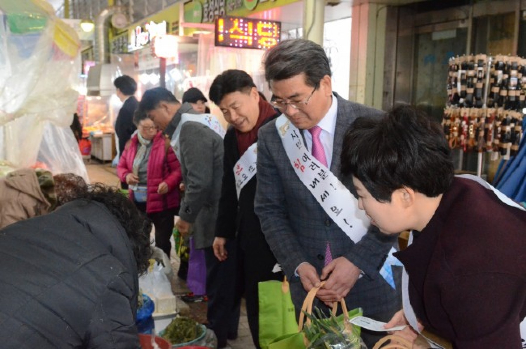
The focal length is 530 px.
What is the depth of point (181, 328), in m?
3.057
